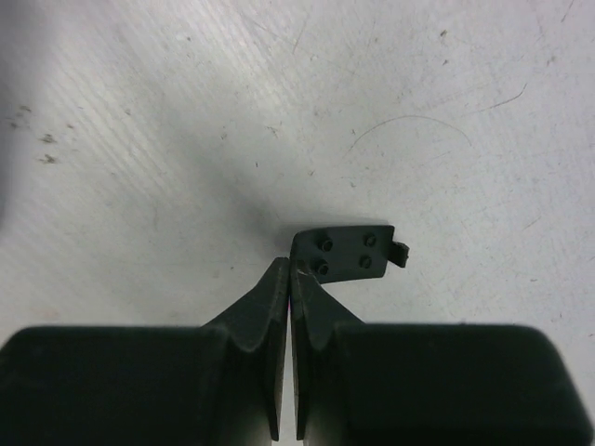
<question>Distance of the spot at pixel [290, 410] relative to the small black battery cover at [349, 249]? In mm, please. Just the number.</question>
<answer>99</answer>
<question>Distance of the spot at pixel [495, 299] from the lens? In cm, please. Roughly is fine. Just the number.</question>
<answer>20</answer>
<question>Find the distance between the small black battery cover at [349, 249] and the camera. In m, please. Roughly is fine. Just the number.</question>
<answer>0.17</answer>
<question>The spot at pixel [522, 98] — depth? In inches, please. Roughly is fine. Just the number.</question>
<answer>7</answer>
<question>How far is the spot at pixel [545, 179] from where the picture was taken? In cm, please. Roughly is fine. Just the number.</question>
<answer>18</answer>
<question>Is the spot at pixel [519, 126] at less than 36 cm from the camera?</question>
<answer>Yes</answer>
